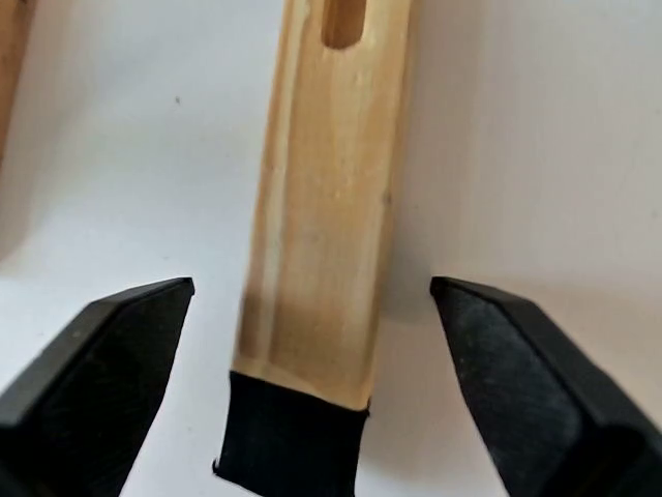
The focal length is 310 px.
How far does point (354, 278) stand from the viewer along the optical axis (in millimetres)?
85

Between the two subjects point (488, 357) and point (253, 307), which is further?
point (253, 307)

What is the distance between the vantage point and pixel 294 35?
0.09 metres

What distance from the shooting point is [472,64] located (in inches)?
3.75

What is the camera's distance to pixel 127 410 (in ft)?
0.22

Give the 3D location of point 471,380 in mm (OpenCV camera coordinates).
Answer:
(35, 27, 76)

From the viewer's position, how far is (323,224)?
8.8cm

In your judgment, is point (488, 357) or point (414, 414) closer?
point (488, 357)

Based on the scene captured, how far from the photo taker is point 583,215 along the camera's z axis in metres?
0.09

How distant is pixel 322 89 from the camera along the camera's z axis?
88 millimetres

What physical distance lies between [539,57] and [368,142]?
0.06 m

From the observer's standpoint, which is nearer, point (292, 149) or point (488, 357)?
point (488, 357)

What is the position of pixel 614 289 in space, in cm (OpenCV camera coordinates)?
(8.2, 0.6, 8.8)

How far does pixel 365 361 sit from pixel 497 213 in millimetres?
58

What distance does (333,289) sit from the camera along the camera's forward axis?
8.7cm

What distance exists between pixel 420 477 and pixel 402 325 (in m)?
0.04

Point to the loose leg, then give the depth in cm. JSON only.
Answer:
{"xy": [316, 238], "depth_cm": 8.8}
